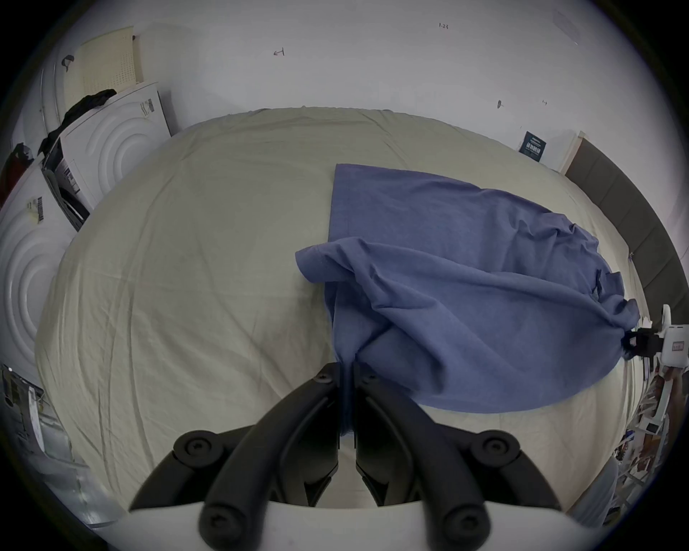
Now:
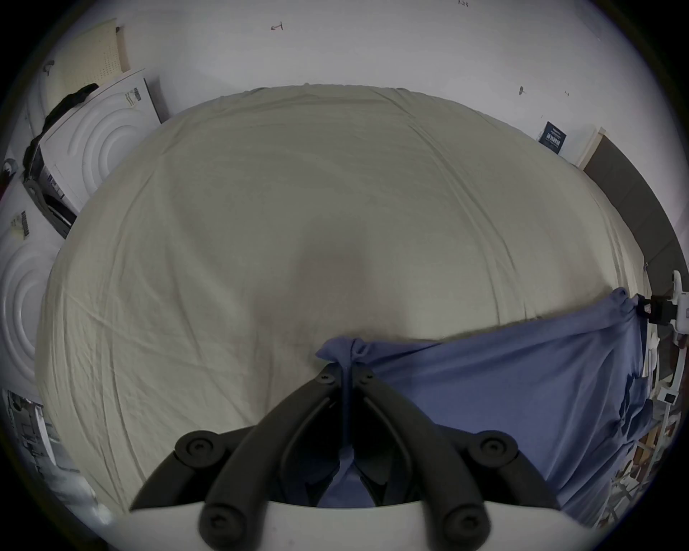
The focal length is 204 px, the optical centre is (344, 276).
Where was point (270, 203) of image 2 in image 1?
[273, 193]
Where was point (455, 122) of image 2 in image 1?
[428, 136]
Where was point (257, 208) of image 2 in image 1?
[263, 196]
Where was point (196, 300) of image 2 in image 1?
[215, 250]
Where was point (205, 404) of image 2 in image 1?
[211, 317]
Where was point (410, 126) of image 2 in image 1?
[385, 140]
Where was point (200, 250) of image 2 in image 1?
[220, 221]
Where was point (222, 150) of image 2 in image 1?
[234, 158]
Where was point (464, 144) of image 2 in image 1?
[430, 152]
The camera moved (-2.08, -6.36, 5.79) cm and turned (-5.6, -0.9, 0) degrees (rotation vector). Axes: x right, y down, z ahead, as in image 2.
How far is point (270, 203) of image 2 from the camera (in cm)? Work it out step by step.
In image 1: (273, 193)
Lens distortion: too large to triangulate
Estimated depth ≈ 17.0 cm
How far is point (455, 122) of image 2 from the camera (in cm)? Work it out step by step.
In image 1: (428, 136)
Lens distortion: too large to triangulate
Estimated depth ≈ 32.3 cm
